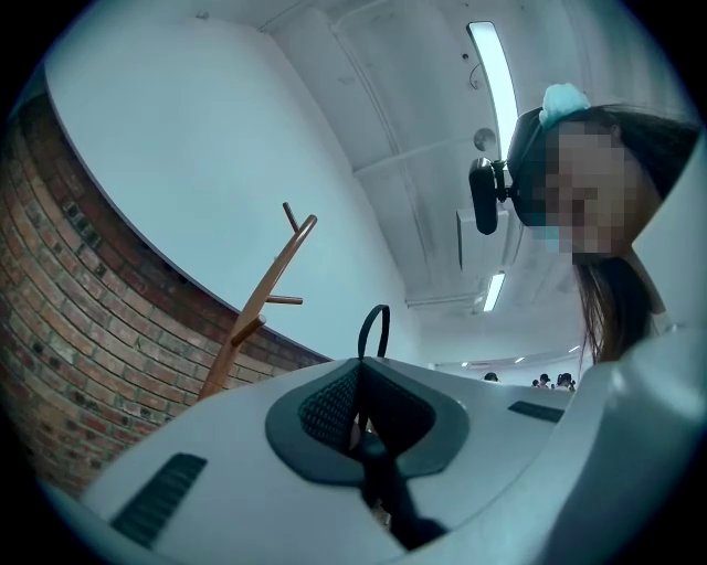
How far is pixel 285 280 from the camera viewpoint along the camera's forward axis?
0.803 metres

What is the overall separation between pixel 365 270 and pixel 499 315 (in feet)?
12.457

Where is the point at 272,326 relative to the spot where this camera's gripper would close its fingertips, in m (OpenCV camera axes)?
(-0.386, 0.155, 0.587)

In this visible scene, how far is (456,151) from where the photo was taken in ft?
4.165

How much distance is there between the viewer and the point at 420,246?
7.646 feet

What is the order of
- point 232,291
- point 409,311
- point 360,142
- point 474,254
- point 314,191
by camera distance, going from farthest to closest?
point 409,311 → point 474,254 → point 360,142 → point 314,191 → point 232,291

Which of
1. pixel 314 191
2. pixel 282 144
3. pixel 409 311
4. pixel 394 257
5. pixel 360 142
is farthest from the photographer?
pixel 409 311

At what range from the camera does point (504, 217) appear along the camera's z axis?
53.56 inches

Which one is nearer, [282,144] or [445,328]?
[282,144]

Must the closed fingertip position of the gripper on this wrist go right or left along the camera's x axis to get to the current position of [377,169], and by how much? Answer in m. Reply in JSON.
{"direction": "right", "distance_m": 0.221}

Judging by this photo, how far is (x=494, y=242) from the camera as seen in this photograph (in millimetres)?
1623

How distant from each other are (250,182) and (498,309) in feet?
15.013

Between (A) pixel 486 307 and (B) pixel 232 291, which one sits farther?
(A) pixel 486 307

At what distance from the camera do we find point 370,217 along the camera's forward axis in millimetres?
1941

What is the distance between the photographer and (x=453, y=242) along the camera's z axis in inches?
84.96

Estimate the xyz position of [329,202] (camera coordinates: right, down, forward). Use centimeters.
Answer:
(-20.0, -60.8, 121.9)

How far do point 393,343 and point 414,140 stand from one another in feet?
7.988

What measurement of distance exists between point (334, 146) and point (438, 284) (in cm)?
269.7

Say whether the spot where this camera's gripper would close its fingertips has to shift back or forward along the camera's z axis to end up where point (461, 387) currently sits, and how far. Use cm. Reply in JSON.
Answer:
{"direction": "back", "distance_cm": 4.6}

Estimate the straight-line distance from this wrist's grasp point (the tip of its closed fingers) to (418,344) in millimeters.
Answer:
4321

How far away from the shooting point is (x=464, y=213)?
1.547 meters

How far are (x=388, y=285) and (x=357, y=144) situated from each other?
5.628 ft

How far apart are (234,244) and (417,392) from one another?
75.5cm

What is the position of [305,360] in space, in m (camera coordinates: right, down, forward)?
(-0.317, 0.508, 0.973)

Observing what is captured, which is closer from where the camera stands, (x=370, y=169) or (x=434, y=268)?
(x=370, y=169)

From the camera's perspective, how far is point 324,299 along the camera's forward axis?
3.466ft

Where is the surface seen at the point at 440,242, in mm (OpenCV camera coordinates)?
(1214, -549, 2209)
